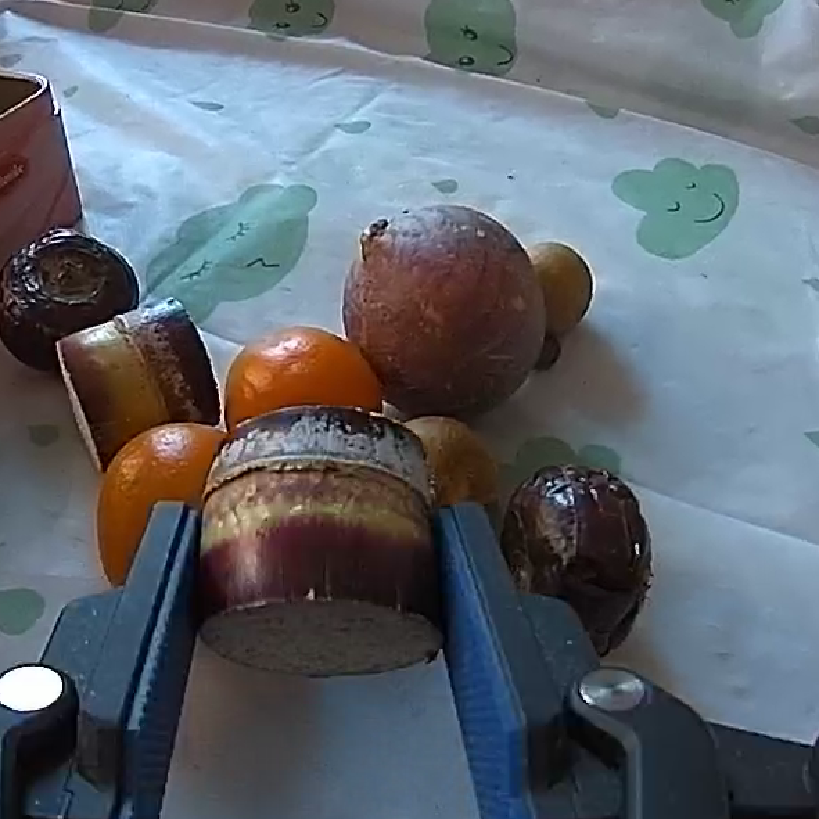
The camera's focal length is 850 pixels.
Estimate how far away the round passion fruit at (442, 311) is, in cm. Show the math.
Physical span ≈ 4.5 cm
Edge pixels: (343, 305), (546, 319)
Apparent span = √((546 - 343)² + (319 - 305)²) = 203 px
Depth = focal length · physical span / apparent span = 850 · 4.5 / 203 = 18.8 cm
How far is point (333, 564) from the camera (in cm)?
9.9
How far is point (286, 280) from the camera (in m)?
0.246
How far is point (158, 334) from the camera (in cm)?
18.5
